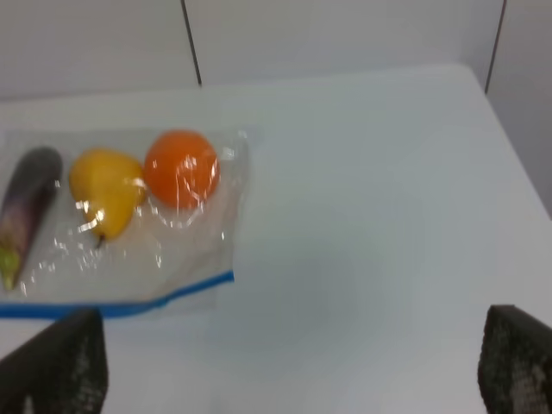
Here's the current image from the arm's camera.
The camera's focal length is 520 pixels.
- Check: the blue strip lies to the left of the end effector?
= yes
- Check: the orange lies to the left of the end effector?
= yes
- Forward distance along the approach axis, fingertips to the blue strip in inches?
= 10.8
